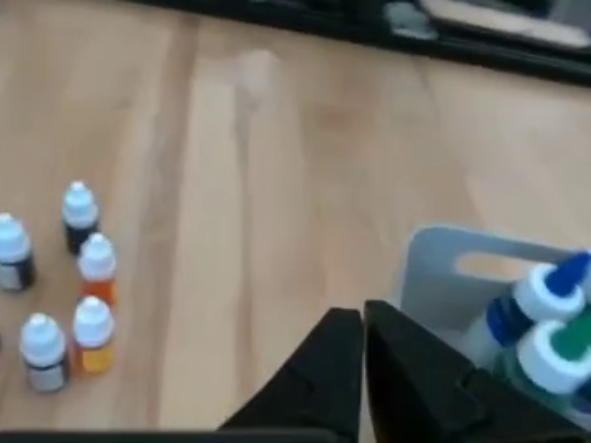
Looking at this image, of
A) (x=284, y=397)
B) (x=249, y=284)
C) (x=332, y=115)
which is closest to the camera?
(x=284, y=397)

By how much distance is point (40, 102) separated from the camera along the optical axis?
40.5cm

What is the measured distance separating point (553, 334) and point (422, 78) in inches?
15.67

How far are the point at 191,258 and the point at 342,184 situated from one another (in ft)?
0.456

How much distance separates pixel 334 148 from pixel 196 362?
0.226 metres

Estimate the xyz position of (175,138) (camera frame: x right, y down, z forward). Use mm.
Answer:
(-90, -63, 409)

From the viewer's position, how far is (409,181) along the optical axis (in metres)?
0.436

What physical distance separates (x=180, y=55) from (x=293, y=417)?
476mm

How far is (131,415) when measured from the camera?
0.259 m

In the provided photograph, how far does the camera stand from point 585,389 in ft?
0.739

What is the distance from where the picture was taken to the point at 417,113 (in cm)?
51.3

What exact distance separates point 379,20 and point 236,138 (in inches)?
10.04

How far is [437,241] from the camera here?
287 millimetres

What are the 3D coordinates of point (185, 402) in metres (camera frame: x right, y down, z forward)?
(-0.055, 0.091, 0.269)

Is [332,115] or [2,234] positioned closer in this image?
[2,234]

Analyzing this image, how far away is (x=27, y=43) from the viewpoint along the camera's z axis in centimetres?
45.3

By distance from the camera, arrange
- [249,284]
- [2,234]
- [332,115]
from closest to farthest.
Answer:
1. [2,234]
2. [249,284]
3. [332,115]

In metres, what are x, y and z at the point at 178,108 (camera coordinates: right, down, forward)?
(-0.094, -0.091, 0.436)

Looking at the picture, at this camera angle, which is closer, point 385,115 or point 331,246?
point 331,246

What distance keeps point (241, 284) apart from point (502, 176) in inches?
10.63

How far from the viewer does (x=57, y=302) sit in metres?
0.292

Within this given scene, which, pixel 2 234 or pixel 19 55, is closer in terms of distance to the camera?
pixel 2 234

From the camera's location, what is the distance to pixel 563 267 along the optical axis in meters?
0.237
